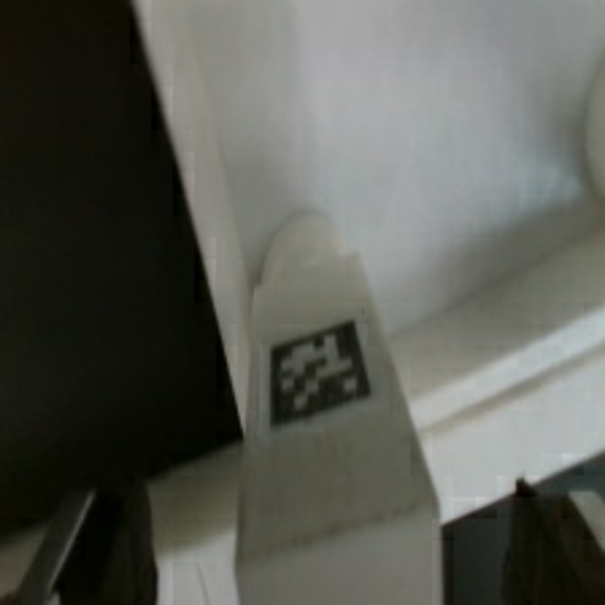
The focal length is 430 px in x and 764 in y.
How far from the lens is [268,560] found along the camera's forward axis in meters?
0.07

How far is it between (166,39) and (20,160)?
0.07m

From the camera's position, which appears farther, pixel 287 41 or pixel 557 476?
pixel 557 476

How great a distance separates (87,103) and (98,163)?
1.1 centimetres

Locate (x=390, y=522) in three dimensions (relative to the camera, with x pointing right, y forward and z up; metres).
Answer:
(0.013, 0.066, -0.020)

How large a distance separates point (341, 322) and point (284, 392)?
19mm

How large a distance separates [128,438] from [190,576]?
0.04m

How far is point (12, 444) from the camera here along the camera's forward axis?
16.0 centimetres

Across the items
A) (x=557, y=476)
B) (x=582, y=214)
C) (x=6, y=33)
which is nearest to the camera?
(x=6, y=33)

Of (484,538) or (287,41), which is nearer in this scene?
(287,41)

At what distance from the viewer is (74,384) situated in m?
0.16

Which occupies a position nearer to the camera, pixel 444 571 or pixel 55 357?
pixel 55 357

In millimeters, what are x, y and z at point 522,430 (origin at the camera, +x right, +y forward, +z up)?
(69, 136, -24)

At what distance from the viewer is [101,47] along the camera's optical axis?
0.430 feet

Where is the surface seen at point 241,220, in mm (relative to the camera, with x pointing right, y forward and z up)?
(-22, 144, 15)

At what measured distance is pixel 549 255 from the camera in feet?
0.50

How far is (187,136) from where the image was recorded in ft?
0.37

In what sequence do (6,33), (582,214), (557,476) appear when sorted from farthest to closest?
(557,476) → (582,214) → (6,33)

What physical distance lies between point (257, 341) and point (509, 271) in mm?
98

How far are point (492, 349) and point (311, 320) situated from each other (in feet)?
0.21

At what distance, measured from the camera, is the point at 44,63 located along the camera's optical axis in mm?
131

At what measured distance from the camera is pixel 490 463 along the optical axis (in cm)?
13.8

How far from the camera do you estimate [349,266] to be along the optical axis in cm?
11.9
